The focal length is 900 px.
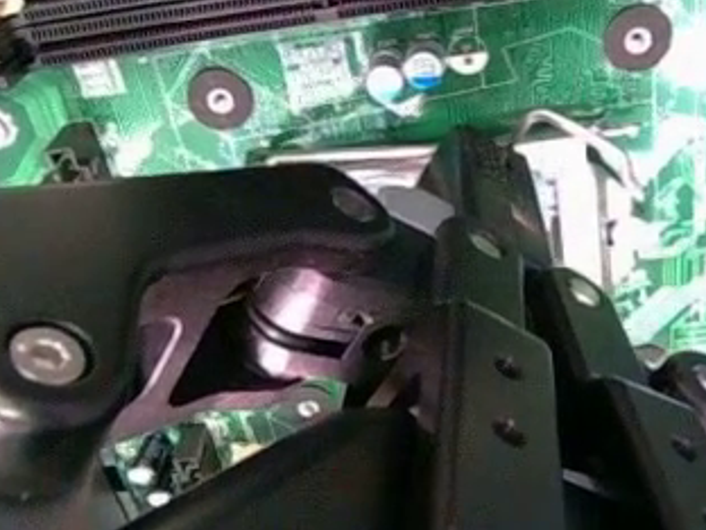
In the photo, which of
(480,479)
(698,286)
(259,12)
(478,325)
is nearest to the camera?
(480,479)

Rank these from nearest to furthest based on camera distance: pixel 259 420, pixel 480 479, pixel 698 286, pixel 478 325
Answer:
pixel 480 479 → pixel 478 325 → pixel 698 286 → pixel 259 420

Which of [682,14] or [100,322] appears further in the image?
[682,14]

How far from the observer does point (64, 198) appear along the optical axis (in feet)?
0.29

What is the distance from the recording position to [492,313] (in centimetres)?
10.3

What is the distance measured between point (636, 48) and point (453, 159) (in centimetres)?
4.1

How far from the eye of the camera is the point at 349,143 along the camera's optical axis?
16.8 cm

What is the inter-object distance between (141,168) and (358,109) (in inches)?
1.74

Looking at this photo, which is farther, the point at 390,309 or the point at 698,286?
the point at 698,286

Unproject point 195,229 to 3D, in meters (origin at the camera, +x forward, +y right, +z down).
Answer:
(0.094, -0.016, -0.004)

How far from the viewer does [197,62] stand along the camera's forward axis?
0.531ft

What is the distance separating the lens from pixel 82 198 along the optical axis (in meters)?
0.09

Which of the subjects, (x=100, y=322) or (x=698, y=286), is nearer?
(x=100, y=322)

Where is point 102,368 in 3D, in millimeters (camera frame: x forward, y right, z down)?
(73, -20, 8)

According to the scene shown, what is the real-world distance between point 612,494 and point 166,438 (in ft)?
0.45

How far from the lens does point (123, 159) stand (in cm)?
17.3

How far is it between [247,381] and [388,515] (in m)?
0.04

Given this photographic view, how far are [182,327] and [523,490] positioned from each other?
4.2 cm

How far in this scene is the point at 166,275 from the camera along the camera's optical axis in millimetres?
88

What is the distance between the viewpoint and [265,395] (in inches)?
4.79

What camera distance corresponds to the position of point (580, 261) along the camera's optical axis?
0.572ft

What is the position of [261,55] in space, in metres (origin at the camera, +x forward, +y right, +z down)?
(0.160, -0.016, -0.037)

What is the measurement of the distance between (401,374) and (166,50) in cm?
8.6
